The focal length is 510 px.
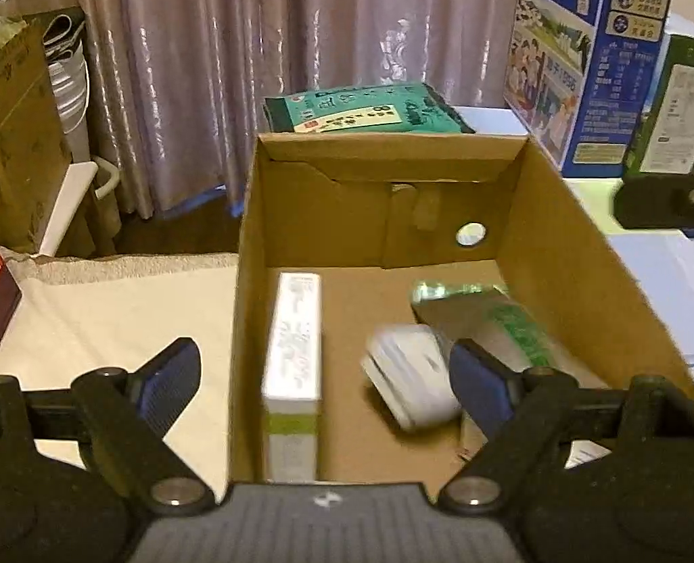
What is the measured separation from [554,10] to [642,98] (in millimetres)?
149

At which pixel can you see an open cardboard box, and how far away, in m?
[555, 225], 0.332 m

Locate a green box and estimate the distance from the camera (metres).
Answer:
(676, 104), 0.477 metres

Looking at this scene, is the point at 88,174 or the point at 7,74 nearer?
the point at 7,74

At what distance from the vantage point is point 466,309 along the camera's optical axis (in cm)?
33.0

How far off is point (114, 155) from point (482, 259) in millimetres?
1354

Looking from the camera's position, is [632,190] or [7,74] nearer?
[632,190]

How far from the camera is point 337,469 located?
0.994 ft

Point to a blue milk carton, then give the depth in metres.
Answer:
(588,42), 0.447 metres

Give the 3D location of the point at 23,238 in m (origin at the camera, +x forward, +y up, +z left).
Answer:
(0.838, 0.069, 0.630)

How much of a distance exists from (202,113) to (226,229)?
0.38 meters

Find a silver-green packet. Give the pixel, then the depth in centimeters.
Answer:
(493,321), 31.7 centimeters

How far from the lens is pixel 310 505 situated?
6.2 centimetres

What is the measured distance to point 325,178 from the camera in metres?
0.36

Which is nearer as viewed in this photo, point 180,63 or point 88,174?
point 88,174

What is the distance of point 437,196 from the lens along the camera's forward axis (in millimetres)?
383

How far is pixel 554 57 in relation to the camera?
20.71 inches

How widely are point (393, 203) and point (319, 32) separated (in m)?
1.13

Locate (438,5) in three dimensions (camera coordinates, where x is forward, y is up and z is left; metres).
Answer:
(1.267, 0.779, -0.270)

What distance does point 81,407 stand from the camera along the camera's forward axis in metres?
0.08

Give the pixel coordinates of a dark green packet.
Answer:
[364, 106]

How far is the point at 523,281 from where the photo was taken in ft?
1.27
